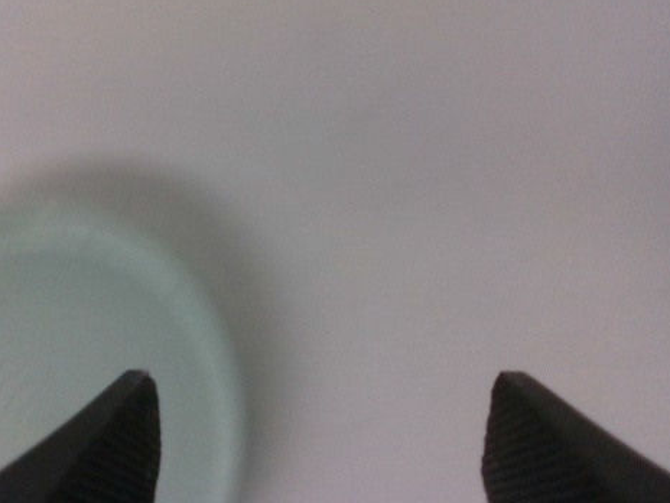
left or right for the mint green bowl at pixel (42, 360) left
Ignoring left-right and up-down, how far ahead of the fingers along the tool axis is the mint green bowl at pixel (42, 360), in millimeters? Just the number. 147
